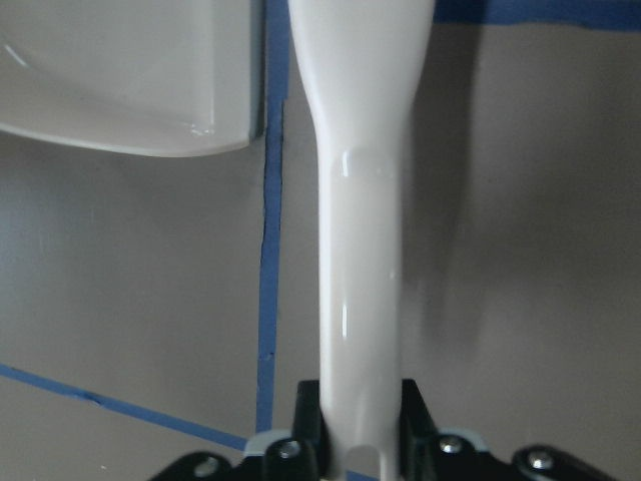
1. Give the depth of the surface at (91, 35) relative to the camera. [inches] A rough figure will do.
9 in.
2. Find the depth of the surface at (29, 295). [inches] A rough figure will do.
11 in.
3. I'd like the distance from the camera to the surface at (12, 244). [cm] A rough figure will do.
28 cm.
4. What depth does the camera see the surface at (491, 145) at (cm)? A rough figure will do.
19 cm.
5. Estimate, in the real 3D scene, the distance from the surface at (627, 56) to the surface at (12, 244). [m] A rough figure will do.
0.33 m.
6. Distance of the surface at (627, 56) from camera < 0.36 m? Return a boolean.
True
